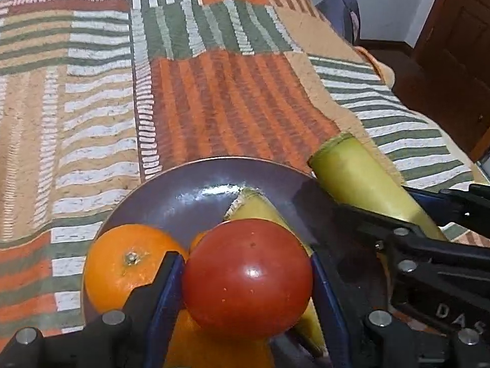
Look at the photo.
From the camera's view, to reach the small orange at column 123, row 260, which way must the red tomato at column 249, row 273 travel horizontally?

left

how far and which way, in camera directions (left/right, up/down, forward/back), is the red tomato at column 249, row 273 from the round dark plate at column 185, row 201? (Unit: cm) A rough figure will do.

right by 5cm, down by 2cm and back by 12cm

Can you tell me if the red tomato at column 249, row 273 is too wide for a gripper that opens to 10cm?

no

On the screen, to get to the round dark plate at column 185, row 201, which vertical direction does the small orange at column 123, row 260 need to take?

up

